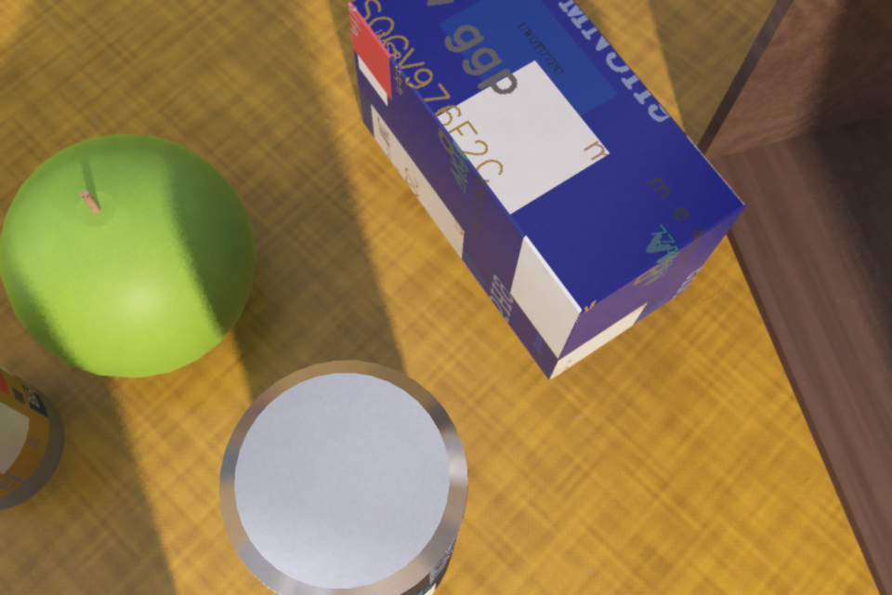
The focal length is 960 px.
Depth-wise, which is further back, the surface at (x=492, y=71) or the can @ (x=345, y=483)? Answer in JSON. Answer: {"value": "surface at (x=492, y=71)"}
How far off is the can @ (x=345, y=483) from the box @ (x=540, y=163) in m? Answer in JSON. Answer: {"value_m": 0.130}
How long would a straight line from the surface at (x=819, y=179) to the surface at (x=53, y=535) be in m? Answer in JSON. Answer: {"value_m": 0.308}
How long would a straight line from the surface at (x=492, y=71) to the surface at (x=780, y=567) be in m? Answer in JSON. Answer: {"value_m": 0.192}
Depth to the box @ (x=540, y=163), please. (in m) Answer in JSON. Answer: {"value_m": 0.291}
